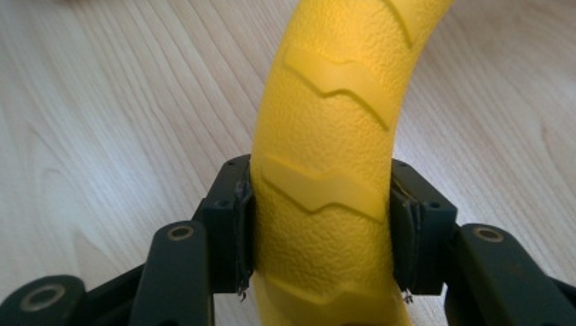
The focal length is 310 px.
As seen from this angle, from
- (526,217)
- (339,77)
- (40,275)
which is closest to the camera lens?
(339,77)

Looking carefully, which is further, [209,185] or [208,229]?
[209,185]

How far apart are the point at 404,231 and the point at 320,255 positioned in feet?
0.072

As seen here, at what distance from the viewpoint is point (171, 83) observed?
173 millimetres

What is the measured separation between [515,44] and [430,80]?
1.73 inches

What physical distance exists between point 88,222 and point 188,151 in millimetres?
68

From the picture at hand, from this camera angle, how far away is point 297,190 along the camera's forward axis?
7.6 centimetres

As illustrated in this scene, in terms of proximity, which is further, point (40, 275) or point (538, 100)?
point (40, 275)

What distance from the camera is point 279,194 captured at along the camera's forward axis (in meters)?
0.078

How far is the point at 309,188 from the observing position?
0.245ft

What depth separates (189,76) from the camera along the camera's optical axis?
17.2cm

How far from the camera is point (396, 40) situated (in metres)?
0.073

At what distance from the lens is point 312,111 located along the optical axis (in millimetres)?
74

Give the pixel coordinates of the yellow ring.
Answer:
[322, 141]

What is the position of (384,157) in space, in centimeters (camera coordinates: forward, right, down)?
(7.8, 2.5, -0.1)

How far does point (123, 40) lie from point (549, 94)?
227mm

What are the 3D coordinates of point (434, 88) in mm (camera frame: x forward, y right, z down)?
(151, 72, -36)

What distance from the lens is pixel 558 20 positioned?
0.491 feet
